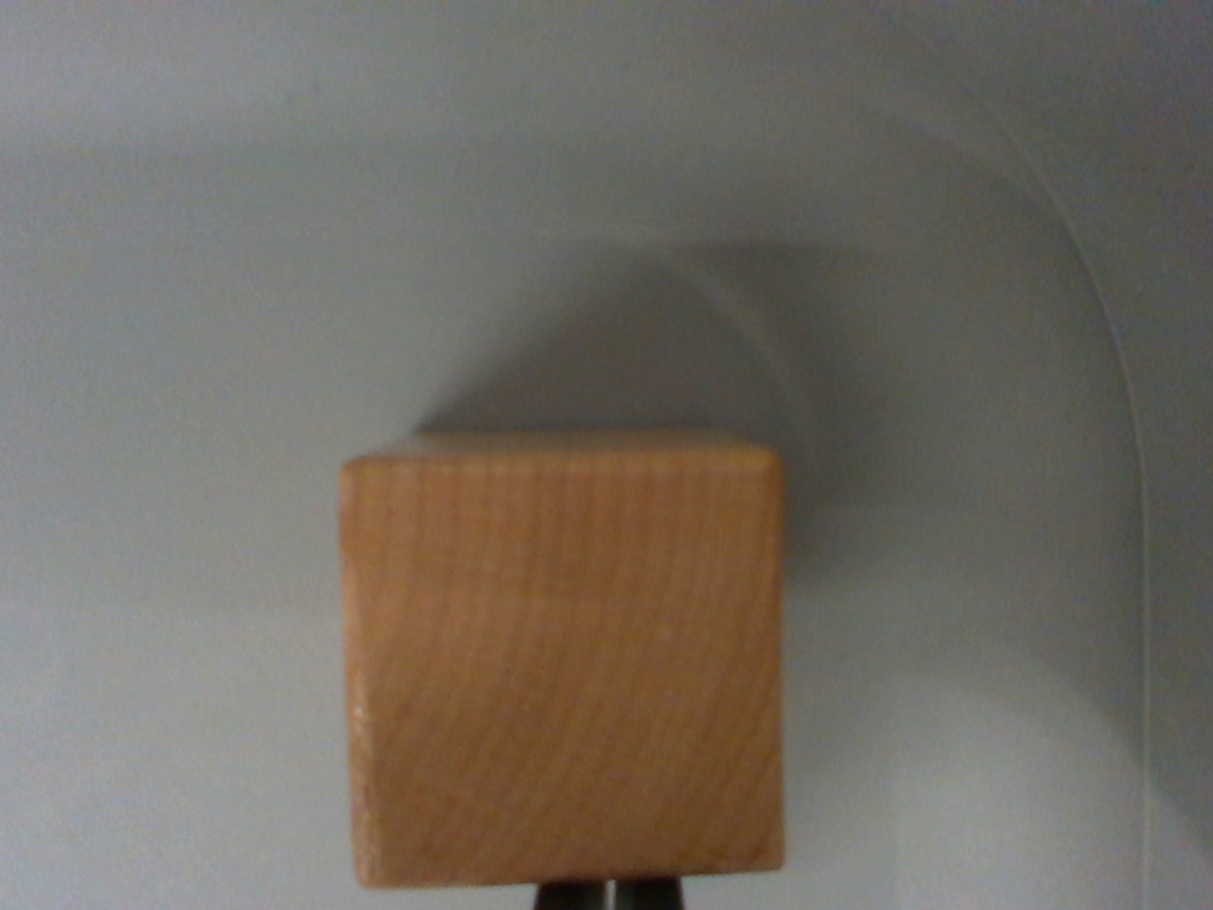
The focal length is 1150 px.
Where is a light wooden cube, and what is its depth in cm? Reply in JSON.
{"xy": [563, 664], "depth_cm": 11.4}
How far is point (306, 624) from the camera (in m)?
0.158
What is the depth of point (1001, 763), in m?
0.163
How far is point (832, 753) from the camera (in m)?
0.163
